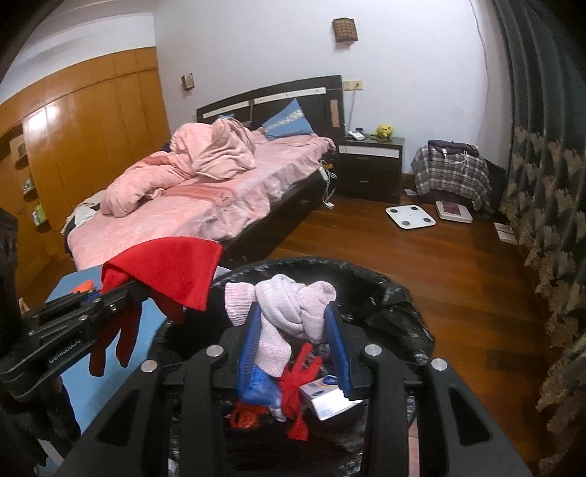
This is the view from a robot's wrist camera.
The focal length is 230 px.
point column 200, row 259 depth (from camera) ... 19.0 centimetres.
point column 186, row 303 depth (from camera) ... 16.4 centimetres.
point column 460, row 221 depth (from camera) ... 126.3 centimetres.
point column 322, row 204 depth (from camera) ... 169.7 centimetres.
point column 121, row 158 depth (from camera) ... 234.3 centimetres.
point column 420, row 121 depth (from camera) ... 139.0 centimetres.
